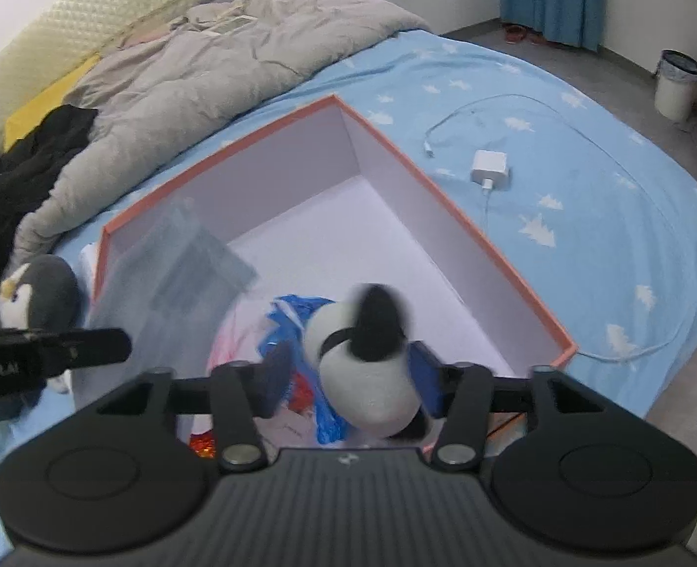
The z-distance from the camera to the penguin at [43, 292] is 0.377 metres.
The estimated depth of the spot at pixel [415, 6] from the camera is 1.396 metres.
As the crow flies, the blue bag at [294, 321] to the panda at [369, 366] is 0.132 metres.
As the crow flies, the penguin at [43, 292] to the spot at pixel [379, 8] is 0.918 metres.
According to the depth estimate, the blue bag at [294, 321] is 0.263 metres from the camera.
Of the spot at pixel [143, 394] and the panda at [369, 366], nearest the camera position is the spot at pixel [143, 394].
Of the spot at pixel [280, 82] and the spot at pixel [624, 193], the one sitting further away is the spot at pixel [280, 82].
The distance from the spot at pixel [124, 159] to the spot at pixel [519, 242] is 0.618 metres.
